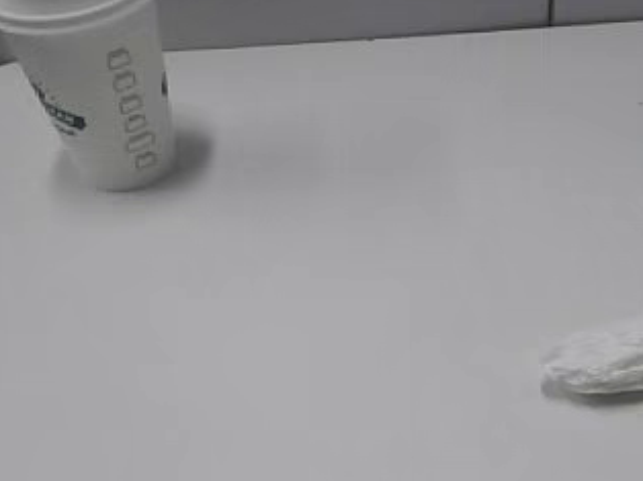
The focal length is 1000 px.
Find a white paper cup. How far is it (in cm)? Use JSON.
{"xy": [80, 58], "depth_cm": 51.7}
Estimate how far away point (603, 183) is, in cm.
57.5
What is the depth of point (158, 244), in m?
0.550
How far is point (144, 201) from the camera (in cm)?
57.8
